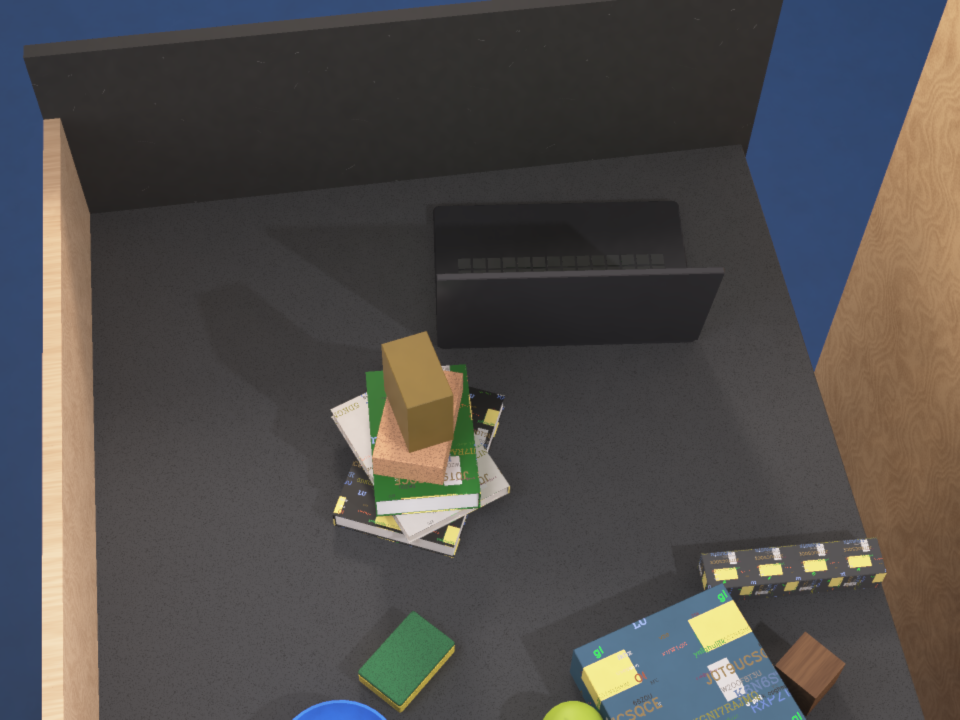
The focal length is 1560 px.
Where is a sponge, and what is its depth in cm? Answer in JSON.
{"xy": [406, 661], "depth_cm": 167.4}
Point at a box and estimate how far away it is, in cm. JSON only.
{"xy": [418, 391], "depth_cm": 164.1}
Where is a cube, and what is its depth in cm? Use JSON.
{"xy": [808, 672], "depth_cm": 164.4}
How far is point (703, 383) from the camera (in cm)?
190.4
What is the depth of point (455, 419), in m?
1.76
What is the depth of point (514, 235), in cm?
200.9
